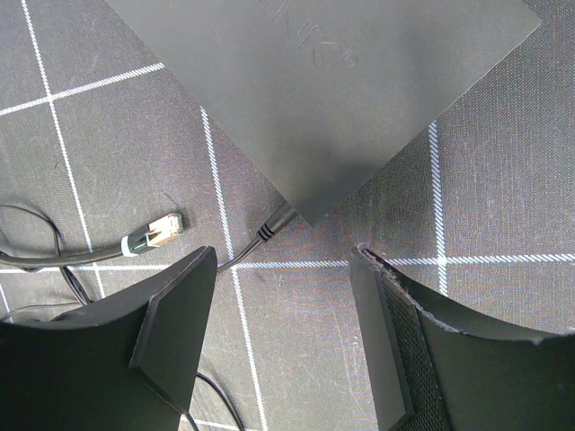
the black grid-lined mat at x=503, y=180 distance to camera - 13.7 centimeters
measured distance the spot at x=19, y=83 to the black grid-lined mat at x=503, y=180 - 27.0 centimeters
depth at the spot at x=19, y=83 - 21.4 centimeters
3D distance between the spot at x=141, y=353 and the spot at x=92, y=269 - 18.3 centimeters
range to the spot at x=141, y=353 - 7.6 centimeters
